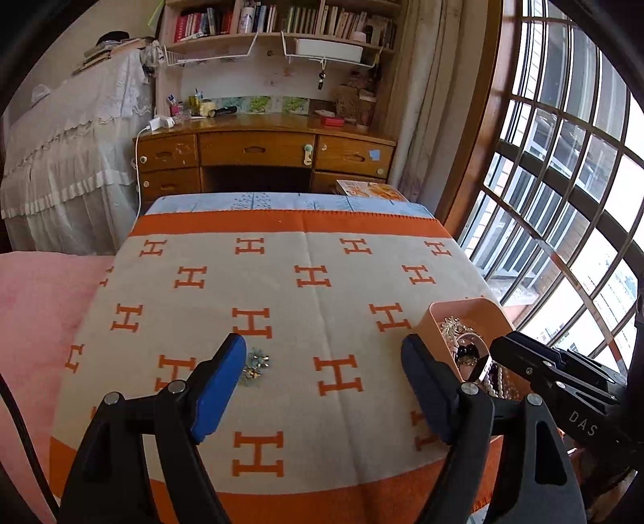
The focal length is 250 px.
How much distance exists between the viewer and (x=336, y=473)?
16.6 centimetres

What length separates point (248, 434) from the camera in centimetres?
18.4

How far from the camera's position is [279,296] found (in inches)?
12.23

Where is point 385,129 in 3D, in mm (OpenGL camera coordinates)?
(308, 686, -1010)

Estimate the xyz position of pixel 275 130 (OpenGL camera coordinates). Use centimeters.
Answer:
(-17.8, 56.3, -85.0)

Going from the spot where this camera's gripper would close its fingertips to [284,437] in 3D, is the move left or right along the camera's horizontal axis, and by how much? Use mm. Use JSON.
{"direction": "left", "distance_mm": 33}

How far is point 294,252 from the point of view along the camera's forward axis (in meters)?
0.378

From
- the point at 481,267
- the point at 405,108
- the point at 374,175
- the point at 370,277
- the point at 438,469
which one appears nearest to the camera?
the point at 438,469

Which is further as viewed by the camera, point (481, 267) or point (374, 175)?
point (481, 267)

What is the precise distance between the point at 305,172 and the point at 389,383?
3.132ft

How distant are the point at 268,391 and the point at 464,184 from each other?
2.989ft

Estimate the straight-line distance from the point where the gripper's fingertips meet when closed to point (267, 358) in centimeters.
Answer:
13.7

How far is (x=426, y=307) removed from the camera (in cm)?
32.8

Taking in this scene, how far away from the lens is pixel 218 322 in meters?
0.270

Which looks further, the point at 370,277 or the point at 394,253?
the point at 394,253

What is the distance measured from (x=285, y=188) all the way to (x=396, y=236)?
75.2 cm

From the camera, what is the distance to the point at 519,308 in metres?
1.383

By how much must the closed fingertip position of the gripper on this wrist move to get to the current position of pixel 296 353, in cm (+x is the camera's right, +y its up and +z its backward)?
(-2.6, -5.1, -12.5)

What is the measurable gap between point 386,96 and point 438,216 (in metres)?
0.660

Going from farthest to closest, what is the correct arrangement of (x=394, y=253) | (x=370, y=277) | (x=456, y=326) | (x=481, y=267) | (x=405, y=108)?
(x=481, y=267), (x=405, y=108), (x=394, y=253), (x=370, y=277), (x=456, y=326)

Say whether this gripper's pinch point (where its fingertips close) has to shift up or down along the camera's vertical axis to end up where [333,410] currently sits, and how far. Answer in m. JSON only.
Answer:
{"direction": "down", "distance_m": 0.097}

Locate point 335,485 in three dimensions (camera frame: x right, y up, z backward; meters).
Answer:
(0.013, -0.184, -0.157)

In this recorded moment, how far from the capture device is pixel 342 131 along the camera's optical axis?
90.1 centimetres

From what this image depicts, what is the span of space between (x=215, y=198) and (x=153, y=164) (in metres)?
0.694

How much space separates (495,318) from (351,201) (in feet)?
1.271

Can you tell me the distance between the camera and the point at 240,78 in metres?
1.036

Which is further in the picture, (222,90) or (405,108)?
(222,90)
